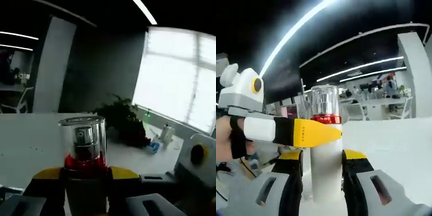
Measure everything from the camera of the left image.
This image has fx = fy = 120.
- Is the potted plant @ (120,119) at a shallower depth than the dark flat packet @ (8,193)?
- no
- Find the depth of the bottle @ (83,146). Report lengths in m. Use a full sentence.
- From the look of it, the bottle @ (83,146) is 0.09 m from the camera.
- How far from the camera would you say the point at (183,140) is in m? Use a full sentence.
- The z-distance from the camera to the point at (183,140) is 1.51 m.
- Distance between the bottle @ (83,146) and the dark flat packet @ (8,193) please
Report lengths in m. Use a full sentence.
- Taking depth into account, the bottle @ (83,146) and the dark flat packet @ (8,193) are 0.44 m apart.
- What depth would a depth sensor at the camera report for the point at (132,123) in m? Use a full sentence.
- From where the picture was taken, the point at (132,123) is about 0.97 m away.
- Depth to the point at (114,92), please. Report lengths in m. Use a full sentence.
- The point at (114,92) lies at roughly 2.79 m from the camera.
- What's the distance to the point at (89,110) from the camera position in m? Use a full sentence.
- The point at (89,110) lies at roughly 3.21 m from the camera.
